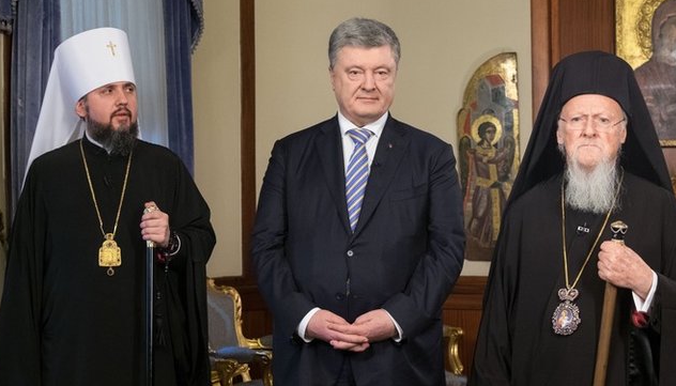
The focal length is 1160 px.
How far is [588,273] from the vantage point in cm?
388

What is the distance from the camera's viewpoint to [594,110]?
3883 millimetres

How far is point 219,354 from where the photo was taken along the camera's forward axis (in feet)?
20.1

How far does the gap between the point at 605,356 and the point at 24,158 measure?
9.31 feet

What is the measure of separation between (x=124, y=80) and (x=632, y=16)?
4.38 meters

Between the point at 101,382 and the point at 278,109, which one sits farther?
the point at 278,109

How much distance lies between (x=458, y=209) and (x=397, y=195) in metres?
0.22

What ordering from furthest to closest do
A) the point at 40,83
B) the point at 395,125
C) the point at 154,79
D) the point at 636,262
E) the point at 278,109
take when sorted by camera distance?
the point at 278,109
the point at 154,79
the point at 40,83
the point at 395,125
the point at 636,262

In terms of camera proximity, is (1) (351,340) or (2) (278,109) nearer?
(1) (351,340)

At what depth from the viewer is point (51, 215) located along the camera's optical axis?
4212 mm

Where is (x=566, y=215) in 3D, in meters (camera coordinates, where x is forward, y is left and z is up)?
(4.01, -0.79, -0.08)

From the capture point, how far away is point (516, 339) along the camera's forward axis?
12.8ft

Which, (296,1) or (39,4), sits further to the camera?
(296,1)

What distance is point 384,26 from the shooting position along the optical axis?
418 centimetres

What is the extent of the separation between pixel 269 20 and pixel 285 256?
13.2 feet

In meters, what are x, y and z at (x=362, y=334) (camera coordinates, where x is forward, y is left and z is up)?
(3.84, -0.08, -0.47)

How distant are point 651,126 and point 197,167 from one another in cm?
396

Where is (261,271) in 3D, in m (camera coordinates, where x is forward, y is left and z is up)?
(4.09, 0.27, -0.28)

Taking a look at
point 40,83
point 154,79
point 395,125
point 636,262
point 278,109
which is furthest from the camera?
point 278,109

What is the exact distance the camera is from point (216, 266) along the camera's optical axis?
296 inches

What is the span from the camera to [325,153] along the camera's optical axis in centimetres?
421

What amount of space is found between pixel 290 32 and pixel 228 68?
0.58m

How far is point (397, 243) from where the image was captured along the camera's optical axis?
4.01m
